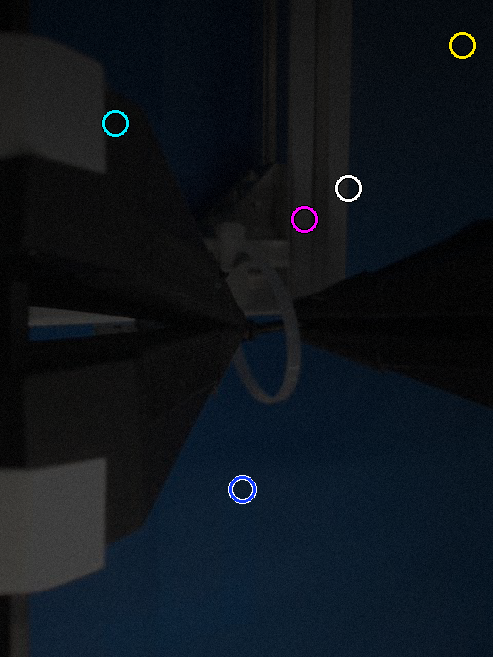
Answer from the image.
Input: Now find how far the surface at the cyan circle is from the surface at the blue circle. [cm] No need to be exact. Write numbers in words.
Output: Twenty-six centimetres
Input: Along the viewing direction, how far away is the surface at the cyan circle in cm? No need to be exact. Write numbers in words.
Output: Six centimetres
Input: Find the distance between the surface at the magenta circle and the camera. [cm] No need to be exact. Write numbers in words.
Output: Twenty-seven centimetres
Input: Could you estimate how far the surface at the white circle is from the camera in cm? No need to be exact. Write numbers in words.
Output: Thirty-one centimetres
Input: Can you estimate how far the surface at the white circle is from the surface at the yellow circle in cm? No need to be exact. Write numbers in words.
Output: Eleven centimetres
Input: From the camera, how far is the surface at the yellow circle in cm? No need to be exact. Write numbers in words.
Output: Thirty-four centimetres
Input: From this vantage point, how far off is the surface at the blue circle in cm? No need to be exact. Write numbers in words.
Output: Thirty centimetres
